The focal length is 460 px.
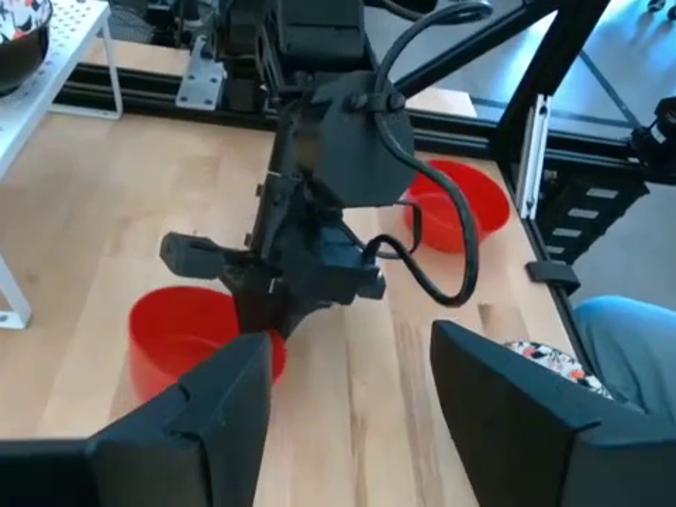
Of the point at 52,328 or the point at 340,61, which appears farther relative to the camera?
the point at 52,328

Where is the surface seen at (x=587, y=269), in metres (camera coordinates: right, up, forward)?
(0.957, -0.063, 1.818)

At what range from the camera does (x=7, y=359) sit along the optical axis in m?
0.338

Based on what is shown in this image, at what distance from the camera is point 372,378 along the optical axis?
1.304 ft

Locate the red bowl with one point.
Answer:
(178, 335)

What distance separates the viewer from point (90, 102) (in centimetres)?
55.4

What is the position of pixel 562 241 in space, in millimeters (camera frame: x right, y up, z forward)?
(370, 19, 781)

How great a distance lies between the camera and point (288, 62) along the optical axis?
11.35 inches

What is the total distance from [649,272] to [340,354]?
1922mm

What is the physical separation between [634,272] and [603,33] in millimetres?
2939

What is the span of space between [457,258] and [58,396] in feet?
1.326

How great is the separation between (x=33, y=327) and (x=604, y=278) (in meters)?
1.918

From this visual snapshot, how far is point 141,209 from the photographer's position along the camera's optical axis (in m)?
0.469

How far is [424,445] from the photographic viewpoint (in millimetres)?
369

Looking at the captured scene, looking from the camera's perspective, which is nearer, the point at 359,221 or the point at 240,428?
the point at 240,428

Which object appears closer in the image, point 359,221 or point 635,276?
point 359,221

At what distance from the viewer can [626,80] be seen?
329.9cm

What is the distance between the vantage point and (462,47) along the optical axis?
1.789 ft
